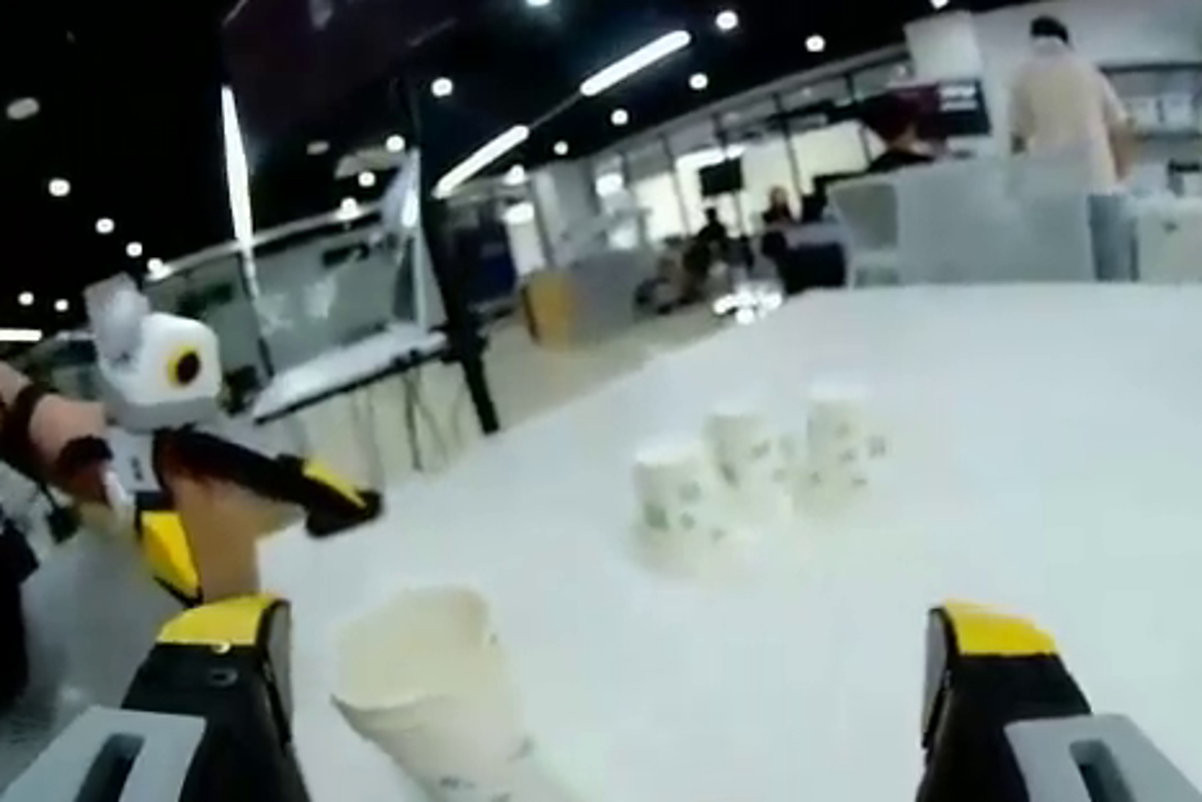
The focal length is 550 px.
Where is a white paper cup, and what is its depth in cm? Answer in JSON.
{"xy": [687, 527], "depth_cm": 32.9}
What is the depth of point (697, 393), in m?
0.71
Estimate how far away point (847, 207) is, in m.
2.05
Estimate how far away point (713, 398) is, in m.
0.68
